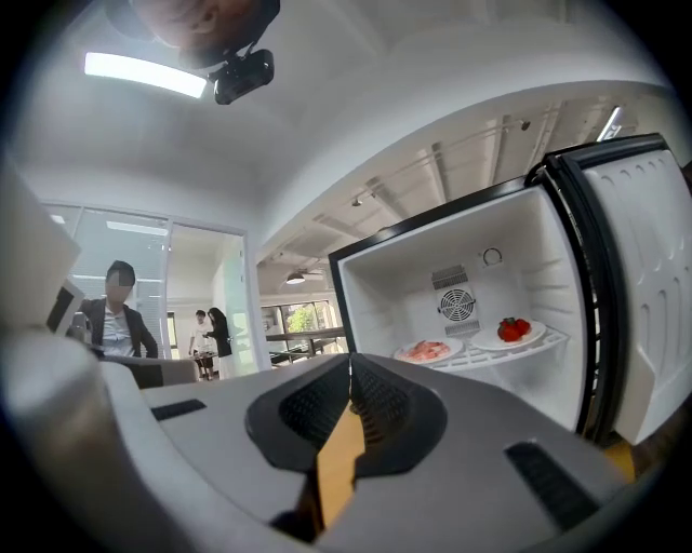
Tell me the distance between the camera and the meat plate near (427, 351).
[1] 590 millimeters
[2] 310 millimeters
[2] 310 millimeters
Determine whether the point at (470, 215) is positioned at a distance of less than 82 millimeters from the camera.
[1] No
[2] Yes
[1] No
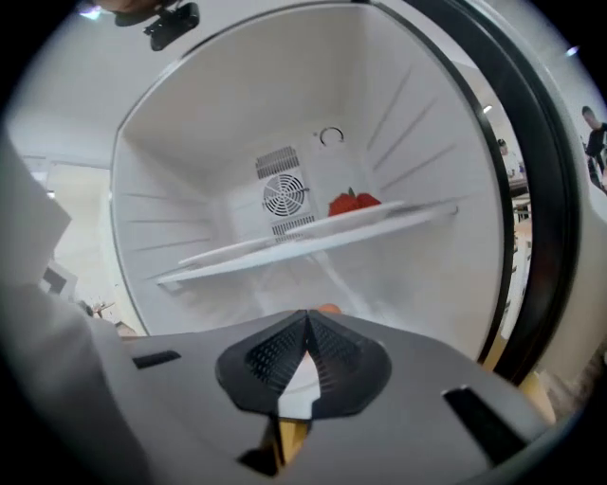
Tell me the distance between the camera and the point at (228, 232).
[1] 191 millimeters
[2] 298 millimeters
[3] 123 millimeters
[2] 298 millimeters
Determine whether the white shelf near (285, 248) is positioned at a distance of less than 300 millimeters from the camera.
[1] Yes
[2] No
[1] Yes
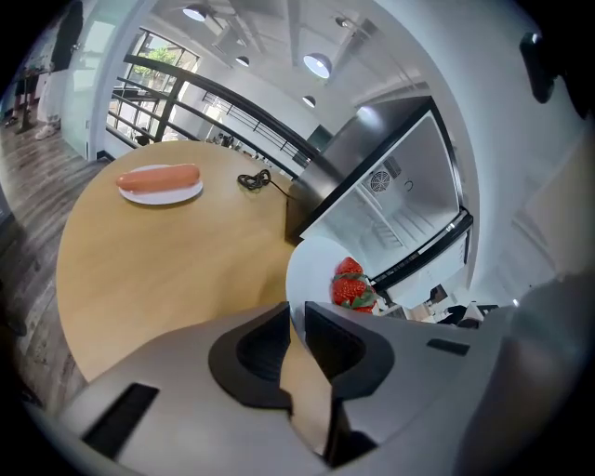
Tell me the distance between the camera and the point at (386, 133).
[1] 210 millimeters
[2] 99 millimeters
[1] 210 millimeters
Determine whether the point at (178, 186) is positioned at a distance of less than 500 millimeters from the camera.
[1] No
[2] Yes
[2] Yes
